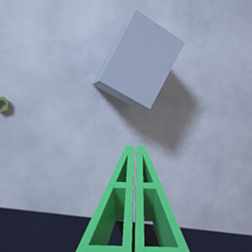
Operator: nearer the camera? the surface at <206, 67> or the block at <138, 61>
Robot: The block at <138, 61>, it seems.
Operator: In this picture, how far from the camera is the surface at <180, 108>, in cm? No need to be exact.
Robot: It's roughly 29 cm from the lens.
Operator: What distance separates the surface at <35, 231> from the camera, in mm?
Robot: 1195 mm, roughly.
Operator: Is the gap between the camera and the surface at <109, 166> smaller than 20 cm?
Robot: No
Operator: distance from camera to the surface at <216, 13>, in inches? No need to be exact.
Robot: 11 in or so.
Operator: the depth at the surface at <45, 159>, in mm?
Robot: Close to 263 mm.
